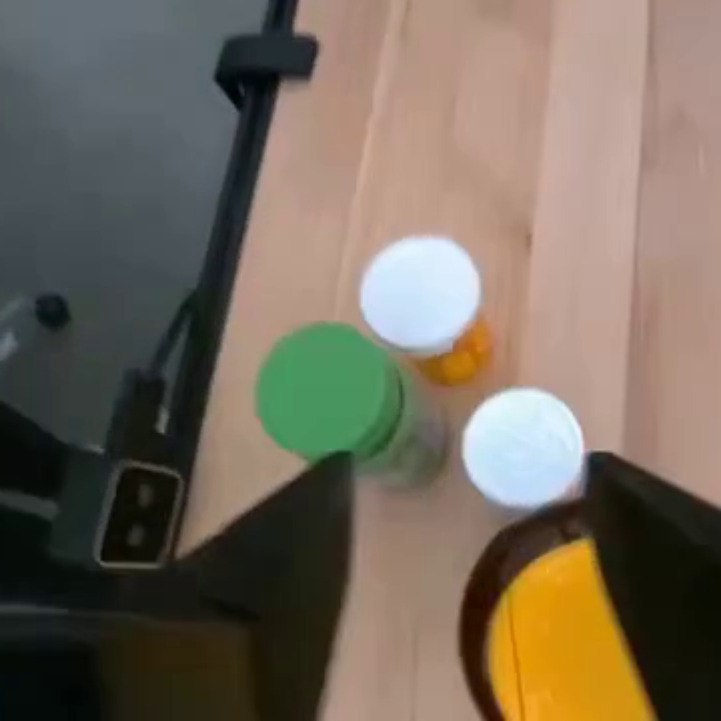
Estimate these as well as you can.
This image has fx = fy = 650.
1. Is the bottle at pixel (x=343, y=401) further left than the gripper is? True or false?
True
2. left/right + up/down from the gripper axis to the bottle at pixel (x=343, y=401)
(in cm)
Left by 3 centimeters / down by 2 centimeters
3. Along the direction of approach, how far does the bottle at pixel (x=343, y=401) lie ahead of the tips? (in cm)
8 centimeters
